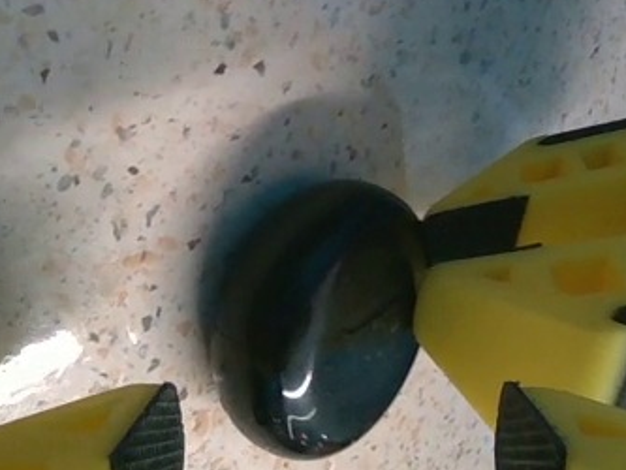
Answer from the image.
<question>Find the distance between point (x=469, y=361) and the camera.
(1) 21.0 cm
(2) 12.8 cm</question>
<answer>2</answer>
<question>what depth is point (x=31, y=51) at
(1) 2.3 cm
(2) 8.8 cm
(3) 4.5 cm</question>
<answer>2</answer>
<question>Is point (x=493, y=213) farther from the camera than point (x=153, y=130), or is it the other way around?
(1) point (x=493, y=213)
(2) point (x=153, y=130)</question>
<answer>1</answer>
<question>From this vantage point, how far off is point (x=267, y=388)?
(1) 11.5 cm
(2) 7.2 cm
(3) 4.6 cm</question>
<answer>1</answer>
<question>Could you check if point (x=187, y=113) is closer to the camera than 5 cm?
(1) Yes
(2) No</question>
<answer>2</answer>
